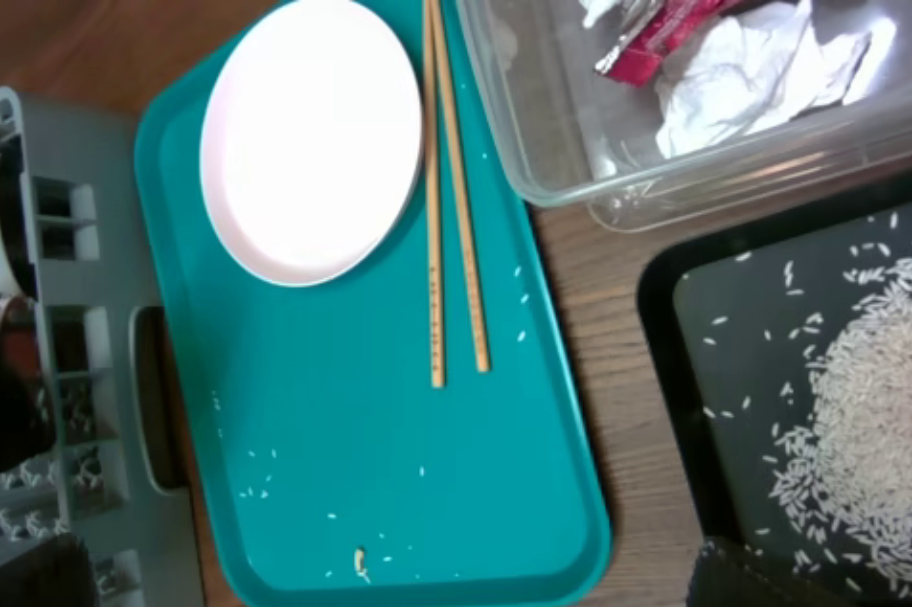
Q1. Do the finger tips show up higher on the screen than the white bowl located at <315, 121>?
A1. No.

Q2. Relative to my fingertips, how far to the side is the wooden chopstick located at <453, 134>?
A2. The left/right displacement of the wooden chopstick located at <453, 134> relative to the tool tip is 36 millimeters to the right.

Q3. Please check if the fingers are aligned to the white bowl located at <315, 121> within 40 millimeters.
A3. No.

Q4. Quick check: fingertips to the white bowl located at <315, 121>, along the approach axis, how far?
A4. To be level with the white bowl located at <315, 121>, the gripper must still advance 372 millimeters.

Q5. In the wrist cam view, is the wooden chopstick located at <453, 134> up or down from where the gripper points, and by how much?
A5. The gripper-frame vertical offset from the gripper line to the wooden chopstick located at <453, 134> comes out to 30 millimeters up.

